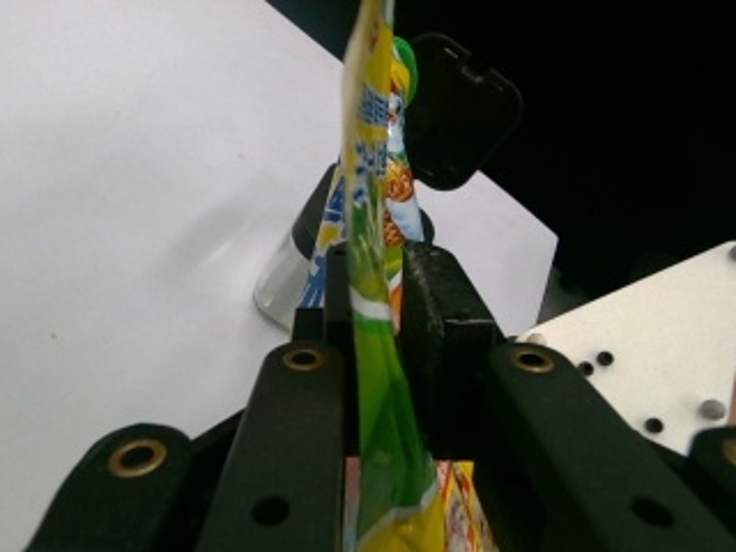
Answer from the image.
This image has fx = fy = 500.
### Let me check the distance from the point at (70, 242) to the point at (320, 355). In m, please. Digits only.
0.248

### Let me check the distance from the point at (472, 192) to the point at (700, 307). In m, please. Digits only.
0.352

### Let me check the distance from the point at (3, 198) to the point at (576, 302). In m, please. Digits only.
1.610

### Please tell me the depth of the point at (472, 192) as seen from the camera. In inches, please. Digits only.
19.7

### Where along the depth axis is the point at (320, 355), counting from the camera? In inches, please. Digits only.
3.0

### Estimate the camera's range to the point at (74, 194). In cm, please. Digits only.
28.2

